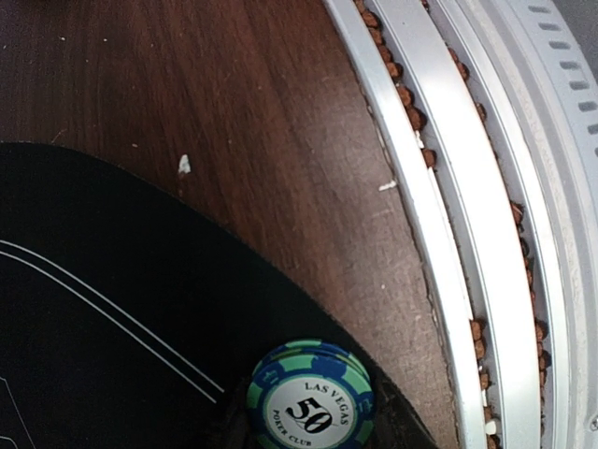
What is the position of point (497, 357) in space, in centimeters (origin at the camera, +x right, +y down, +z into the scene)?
(7.3, 4.7, 9.9)

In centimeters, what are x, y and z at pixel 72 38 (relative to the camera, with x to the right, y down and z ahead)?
(-11.2, -9.2, 10.1)

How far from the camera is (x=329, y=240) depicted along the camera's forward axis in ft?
0.326

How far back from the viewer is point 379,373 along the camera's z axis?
0.095 m

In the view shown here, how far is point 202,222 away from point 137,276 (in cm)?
3.0

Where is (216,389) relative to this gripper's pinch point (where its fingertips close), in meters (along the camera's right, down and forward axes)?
(-0.032, 0.000, 0.002)

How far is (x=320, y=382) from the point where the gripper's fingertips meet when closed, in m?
0.013

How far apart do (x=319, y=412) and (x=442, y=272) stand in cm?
6.0

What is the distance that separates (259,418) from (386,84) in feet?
0.391

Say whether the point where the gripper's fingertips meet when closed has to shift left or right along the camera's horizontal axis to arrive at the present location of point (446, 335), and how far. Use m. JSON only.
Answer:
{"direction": "right", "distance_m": 0.048}

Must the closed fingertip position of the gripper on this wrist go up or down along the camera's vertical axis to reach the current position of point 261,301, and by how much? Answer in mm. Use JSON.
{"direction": "up", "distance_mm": 32}

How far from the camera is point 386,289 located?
99 millimetres

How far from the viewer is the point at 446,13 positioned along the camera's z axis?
10.2 centimetres

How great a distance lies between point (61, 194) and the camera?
0.316 ft

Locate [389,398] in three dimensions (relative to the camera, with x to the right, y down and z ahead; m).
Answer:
(0.027, 0.054, 0.091)

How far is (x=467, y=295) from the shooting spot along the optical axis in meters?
0.100

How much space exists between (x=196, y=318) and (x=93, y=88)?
10.2 centimetres

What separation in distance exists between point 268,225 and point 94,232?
0.212 feet

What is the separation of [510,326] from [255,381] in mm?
94

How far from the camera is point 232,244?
9.6 centimetres

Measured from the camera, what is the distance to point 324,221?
0.327ft

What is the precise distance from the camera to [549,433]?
0.098 metres
